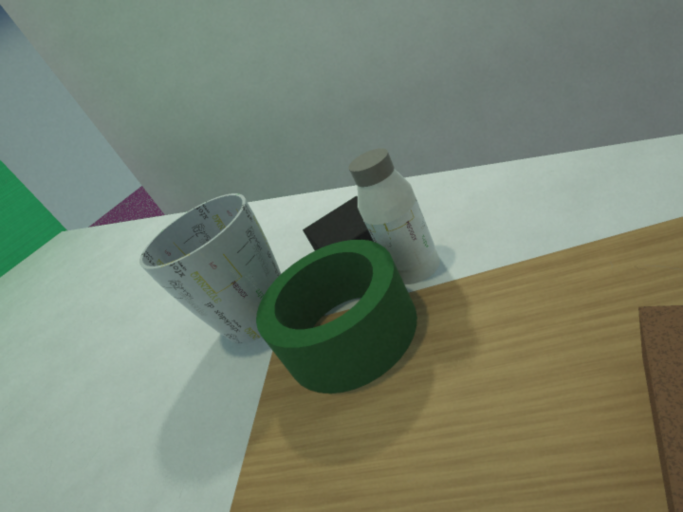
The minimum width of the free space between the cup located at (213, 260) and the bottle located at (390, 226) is 8 centimeters.
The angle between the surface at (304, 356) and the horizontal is 90 degrees.
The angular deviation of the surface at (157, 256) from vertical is 3 degrees.
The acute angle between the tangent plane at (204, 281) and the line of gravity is 5 degrees.
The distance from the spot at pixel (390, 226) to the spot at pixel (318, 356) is 11 centimeters.
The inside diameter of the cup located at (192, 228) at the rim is 9 centimeters.
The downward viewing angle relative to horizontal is 31 degrees.
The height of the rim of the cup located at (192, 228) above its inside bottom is 10 centimeters.
